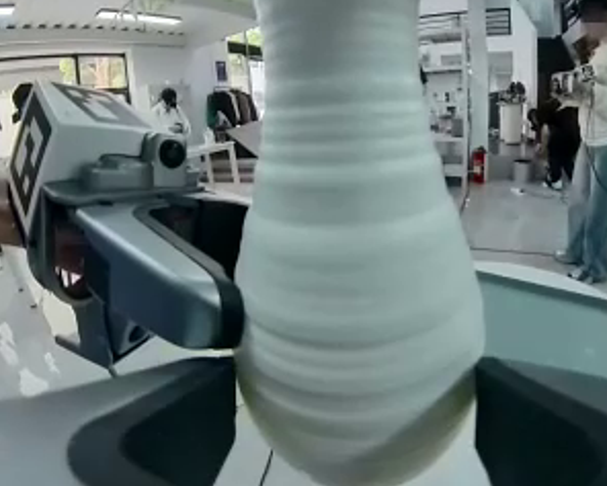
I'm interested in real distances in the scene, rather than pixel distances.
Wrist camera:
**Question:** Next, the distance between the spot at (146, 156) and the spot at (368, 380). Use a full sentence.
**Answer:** Going straight from the spot at (146, 156) to the spot at (368, 380) covers 17 cm.

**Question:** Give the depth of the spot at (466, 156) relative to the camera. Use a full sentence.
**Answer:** The camera is separated from the spot at (466, 156) by 328 cm.

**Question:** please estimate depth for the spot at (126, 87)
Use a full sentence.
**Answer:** From where the picture was taken, the spot at (126, 87) is about 493 cm away.

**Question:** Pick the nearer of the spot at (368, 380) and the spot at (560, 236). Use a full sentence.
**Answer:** In the comparison between the spot at (368, 380) and the spot at (560, 236), the closer to the camera is the spot at (368, 380).

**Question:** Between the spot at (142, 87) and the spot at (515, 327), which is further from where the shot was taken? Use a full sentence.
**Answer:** Between the spot at (515, 327) and the spot at (142, 87), the object deeper in the scene is the spot at (142, 87).

